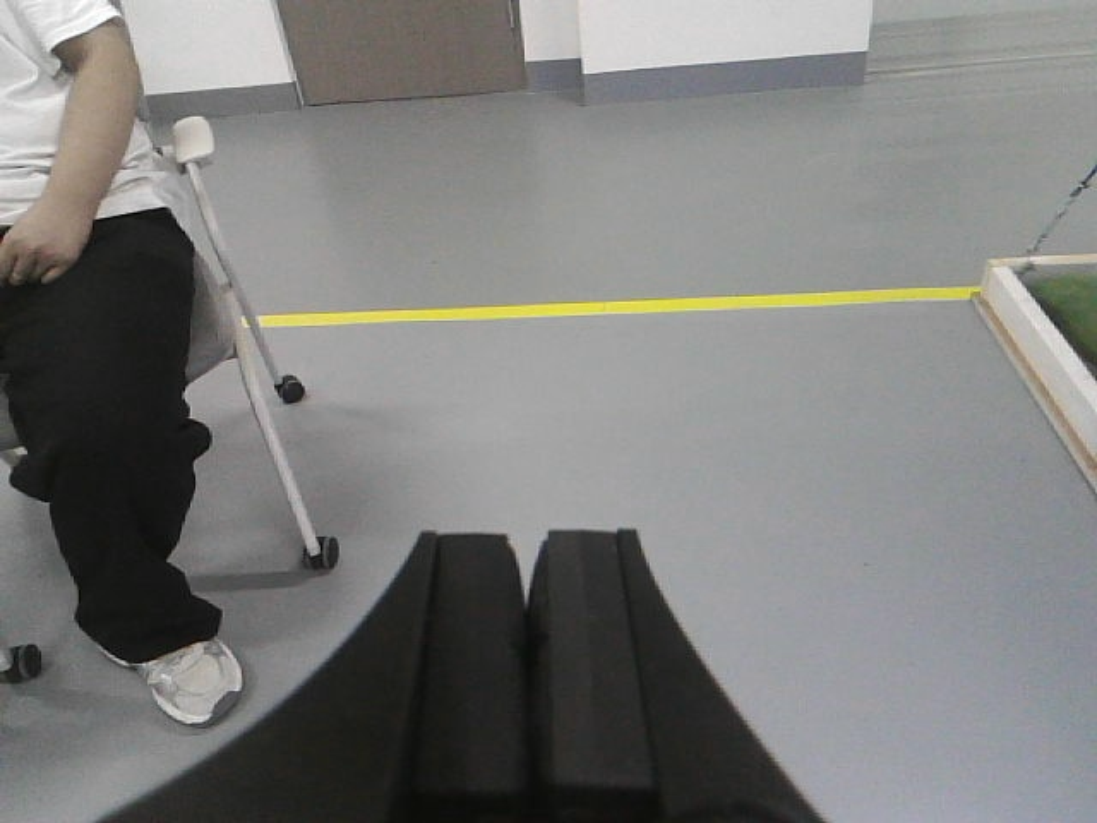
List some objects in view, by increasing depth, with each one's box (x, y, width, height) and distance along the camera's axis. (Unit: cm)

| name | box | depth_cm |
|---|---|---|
| white rolling chair | [0, 117, 339, 565] | 114.6 |
| white wooden box | [975, 254, 122, 238] | 142.2 |
| brown door | [278, 0, 248, 105] | 327.6 |

